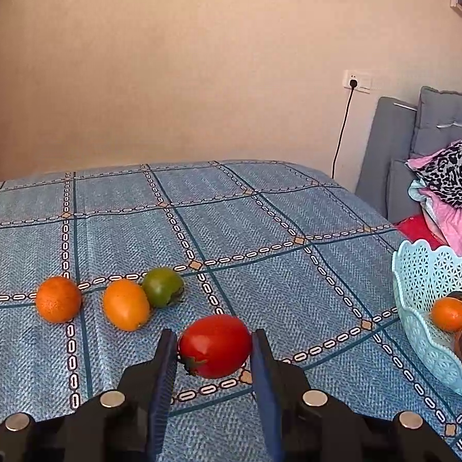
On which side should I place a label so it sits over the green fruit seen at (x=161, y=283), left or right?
left
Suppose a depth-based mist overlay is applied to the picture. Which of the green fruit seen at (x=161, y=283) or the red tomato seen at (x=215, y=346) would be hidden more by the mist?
the green fruit
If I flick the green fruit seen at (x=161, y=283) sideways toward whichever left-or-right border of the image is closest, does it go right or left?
left
